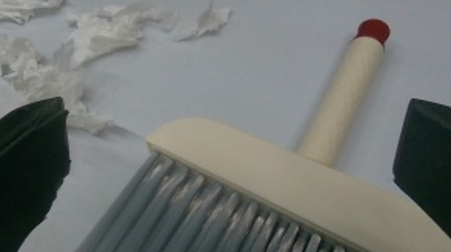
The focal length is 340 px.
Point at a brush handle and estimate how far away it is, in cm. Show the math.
Location: (320, 148)
Endpoints: (331, 83), (363, 98)
Size in pixels = √((363 - 331)² + (98 - 83)²) = 35 px
True size ≈ 2.1 cm
Depth = focal length · true size / size in pixels = 340 · 2.1 / 35 = 20.4 cm
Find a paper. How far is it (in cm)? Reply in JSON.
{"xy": [16, 6], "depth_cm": 33.1}
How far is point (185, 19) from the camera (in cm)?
30.3
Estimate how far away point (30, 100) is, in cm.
23.9
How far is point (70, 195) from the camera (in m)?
0.18
